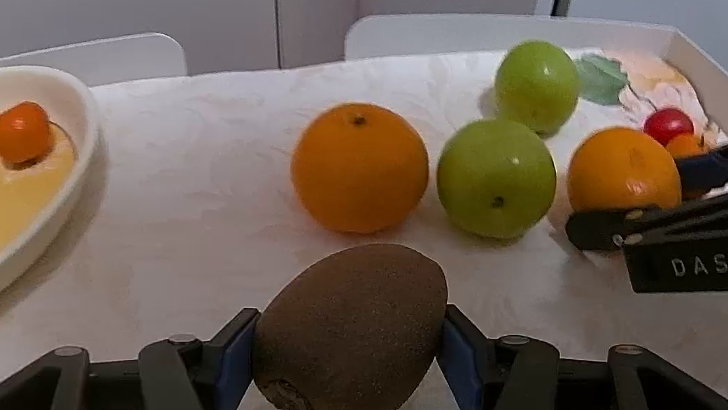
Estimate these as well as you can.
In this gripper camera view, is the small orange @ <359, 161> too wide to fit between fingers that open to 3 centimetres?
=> Yes.
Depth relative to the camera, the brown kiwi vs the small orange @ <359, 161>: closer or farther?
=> Closer.
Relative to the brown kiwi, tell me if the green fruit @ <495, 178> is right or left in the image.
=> Right.
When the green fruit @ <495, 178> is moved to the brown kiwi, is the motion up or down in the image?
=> Down.
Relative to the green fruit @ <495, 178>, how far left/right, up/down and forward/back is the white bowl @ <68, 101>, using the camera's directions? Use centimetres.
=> 22.3 centimetres left, 4.8 centimetres up and 5.8 centimetres forward.
